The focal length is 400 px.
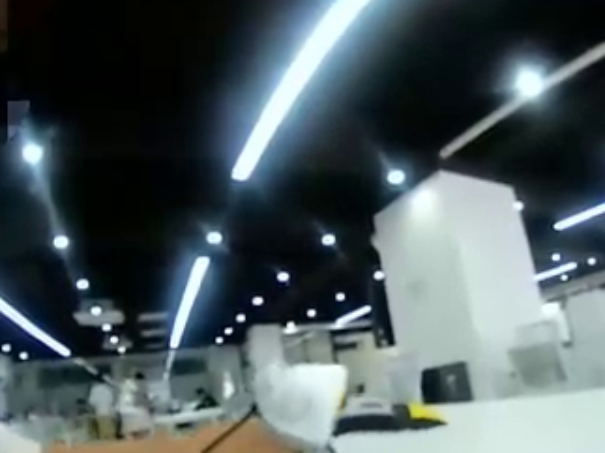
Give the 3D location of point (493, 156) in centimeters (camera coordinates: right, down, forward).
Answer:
(173.3, -72.3, 337.0)

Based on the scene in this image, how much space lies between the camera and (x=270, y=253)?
15.723 ft

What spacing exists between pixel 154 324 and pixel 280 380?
5.755 metres

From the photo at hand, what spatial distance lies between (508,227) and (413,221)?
89.6cm

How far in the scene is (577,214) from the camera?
403.9 cm

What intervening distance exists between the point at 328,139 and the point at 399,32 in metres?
1.096

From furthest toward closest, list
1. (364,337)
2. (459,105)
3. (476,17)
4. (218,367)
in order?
1. (218,367)
2. (364,337)
3. (459,105)
4. (476,17)

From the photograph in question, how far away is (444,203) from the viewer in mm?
3085

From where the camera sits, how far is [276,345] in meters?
5.048

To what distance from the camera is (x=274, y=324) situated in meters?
5.297

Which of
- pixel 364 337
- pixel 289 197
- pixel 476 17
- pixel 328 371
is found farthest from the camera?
pixel 364 337

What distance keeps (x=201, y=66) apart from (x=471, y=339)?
2.727 meters

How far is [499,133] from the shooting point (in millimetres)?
3083

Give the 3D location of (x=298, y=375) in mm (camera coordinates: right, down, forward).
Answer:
(-7, 124, 319)

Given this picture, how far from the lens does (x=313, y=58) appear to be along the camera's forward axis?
2121mm

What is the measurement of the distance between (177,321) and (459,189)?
4.153m

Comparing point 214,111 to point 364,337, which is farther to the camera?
point 364,337

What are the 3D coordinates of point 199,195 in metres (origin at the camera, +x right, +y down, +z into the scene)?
(-0.960, -0.308, 3.563)

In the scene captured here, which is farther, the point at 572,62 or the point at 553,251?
the point at 553,251

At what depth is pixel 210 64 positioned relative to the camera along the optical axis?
2.337 metres

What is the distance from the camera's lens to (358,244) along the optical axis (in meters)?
4.646

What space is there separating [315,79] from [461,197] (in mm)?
1599

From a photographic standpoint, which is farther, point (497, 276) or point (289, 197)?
point (289, 197)
